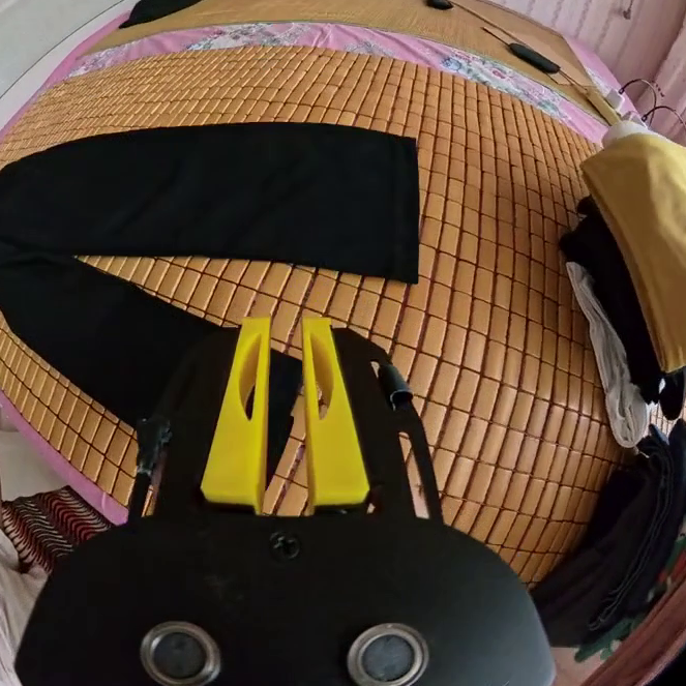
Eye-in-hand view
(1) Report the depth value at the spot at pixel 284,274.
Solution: about 0.311 meters
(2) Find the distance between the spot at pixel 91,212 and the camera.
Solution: about 0.314 meters
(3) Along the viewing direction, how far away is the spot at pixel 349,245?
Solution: about 0.321 meters
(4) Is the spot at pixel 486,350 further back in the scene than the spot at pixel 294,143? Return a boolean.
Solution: false
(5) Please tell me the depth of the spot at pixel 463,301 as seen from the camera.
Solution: about 0.317 meters
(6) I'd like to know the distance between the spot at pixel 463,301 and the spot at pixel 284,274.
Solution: about 0.205 meters
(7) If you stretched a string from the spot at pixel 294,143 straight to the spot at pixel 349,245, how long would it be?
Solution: about 0.194 meters
